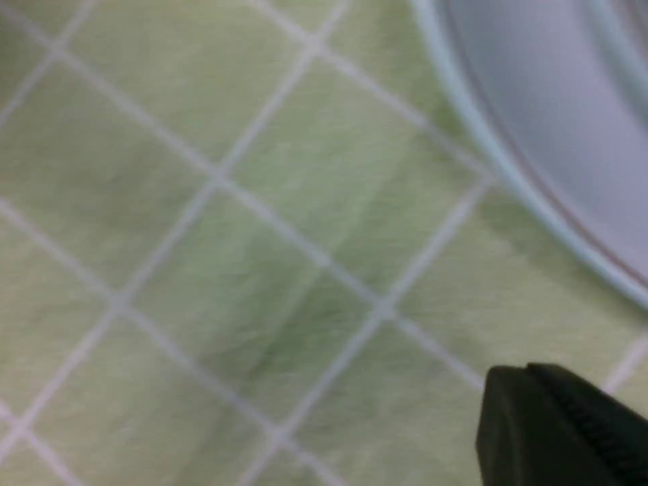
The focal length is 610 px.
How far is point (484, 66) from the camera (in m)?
0.122
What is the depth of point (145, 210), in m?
0.125
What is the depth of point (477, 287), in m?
0.120
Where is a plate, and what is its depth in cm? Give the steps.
Position in the image: (601, 177)
Edge pixels: (526, 203), (643, 118)
Size in pixels = sqrt((643 - 526)^2 + (203 - 118)^2) = 145 px
Actual size: about 2.8 cm
Depth = focal length * actual size / size in pixels = 610 * 2.8 / 145 = 11.8 cm
